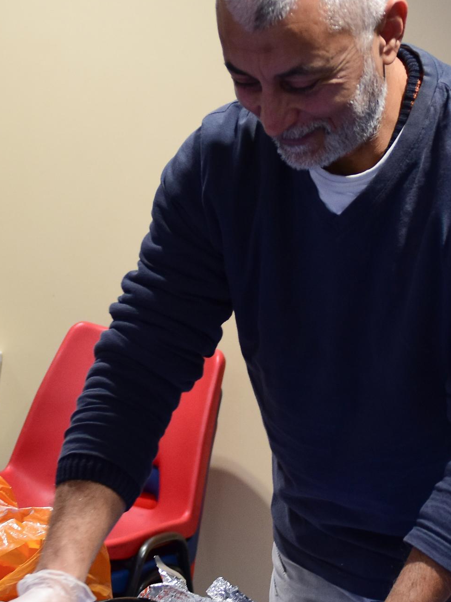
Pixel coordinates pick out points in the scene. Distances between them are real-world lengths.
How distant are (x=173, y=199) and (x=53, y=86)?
1.61 m

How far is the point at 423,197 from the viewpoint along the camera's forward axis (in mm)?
1125

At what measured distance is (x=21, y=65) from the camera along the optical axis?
9.27 ft

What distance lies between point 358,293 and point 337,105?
0.25 m

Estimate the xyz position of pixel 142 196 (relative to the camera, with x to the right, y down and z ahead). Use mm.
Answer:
(-240, -303, 2672)

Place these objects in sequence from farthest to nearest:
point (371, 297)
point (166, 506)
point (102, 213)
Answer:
1. point (102, 213)
2. point (166, 506)
3. point (371, 297)

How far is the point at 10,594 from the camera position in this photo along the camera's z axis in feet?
4.03

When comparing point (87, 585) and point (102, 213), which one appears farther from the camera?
point (102, 213)

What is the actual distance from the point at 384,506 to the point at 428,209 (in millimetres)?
395

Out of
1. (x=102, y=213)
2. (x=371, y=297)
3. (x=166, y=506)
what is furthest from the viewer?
(x=102, y=213)

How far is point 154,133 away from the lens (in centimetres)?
265

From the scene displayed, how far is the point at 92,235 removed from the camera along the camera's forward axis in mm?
2741

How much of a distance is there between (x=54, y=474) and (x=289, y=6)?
1848mm

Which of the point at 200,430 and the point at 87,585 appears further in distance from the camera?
the point at 200,430

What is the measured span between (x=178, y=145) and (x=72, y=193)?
15.3 inches

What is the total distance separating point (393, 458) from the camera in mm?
1175

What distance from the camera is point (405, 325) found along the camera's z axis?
112 cm

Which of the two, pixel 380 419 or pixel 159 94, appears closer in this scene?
pixel 380 419

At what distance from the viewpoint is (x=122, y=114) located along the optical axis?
269 cm

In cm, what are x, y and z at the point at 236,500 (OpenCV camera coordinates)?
(3, 57, 258)

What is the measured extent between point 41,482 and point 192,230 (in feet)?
4.52

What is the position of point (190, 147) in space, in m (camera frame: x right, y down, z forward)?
(-0.05, -0.22, 1.31)

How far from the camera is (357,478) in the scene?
1.20 metres
